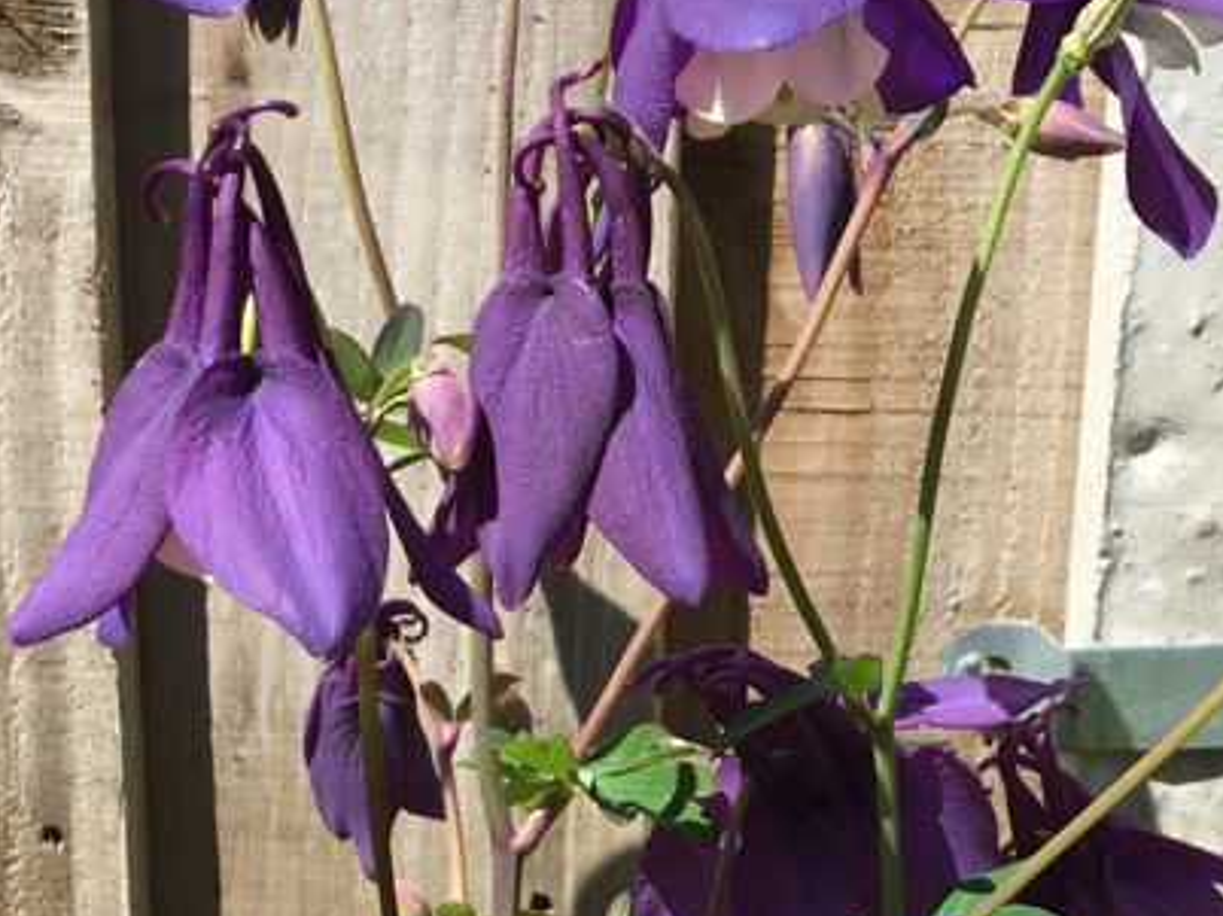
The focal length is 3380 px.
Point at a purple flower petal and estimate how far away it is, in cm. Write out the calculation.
Location: (543, 415)
Edges: (518, 604), (555, 275)
Apparent span = sqrt((555 - 518)**2 + (604 - 275)**2) = 331 px
Real span ~ 3.3 cm
Depth = focal length * real span / apparent span = 3380 * 3.3 / 331 = 33.7 cm
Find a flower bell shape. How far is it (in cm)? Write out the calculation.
Location: (241, 442)
Edges: (229, 120), (254, 607)
Apparent span = sqrt((254 - 229)**2 + (607 - 120)**2) = 488 px
Real span ~ 4.7 cm
Depth = focal length * real span / apparent span = 3380 * 4.7 / 488 = 32.6 cm
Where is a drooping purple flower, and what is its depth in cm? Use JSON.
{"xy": [825, 896], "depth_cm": 38.2}
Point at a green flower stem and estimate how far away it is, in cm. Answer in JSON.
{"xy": [482, 646], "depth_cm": 38.2}
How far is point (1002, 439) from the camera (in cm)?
50.3
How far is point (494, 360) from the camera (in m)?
0.343
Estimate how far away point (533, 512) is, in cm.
34.1
